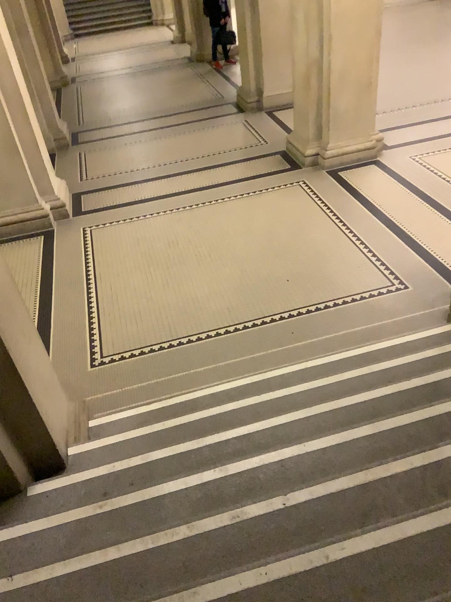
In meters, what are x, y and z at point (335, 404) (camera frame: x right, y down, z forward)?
(0.63, 0.62, 2.81)

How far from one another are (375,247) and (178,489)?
3.29 metres

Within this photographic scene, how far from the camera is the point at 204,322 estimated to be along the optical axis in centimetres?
421

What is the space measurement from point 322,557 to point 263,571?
0.20 metres

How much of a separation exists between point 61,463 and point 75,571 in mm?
958

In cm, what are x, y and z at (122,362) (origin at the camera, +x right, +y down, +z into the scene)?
(-81, 54, 394)

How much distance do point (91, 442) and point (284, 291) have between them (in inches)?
85.5

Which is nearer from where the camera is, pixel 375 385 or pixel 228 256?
pixel 375 385

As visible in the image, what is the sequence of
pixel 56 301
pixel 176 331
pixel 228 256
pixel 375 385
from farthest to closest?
pixel 228 256 → pixel 56 301 → pixel 176 331 → pixel 375 385

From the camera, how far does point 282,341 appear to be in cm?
394

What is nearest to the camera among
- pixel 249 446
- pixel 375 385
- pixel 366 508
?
pixel 366 508

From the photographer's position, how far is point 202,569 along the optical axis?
181cm

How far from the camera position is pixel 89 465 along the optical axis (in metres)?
2.68

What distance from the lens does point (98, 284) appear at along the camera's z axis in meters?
4.80

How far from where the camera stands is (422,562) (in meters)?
1.60

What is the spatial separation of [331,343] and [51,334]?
2.38 metres

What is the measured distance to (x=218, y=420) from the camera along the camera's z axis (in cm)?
292

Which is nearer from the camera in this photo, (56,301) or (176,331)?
(176,331)

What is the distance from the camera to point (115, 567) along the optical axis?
6.10ft

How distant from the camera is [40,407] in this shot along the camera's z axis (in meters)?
2.52

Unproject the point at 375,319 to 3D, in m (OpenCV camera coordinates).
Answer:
(1.22, 0.20, 3.99)

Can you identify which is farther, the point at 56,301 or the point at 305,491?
the point at 56,301

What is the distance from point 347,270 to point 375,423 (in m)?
2.27
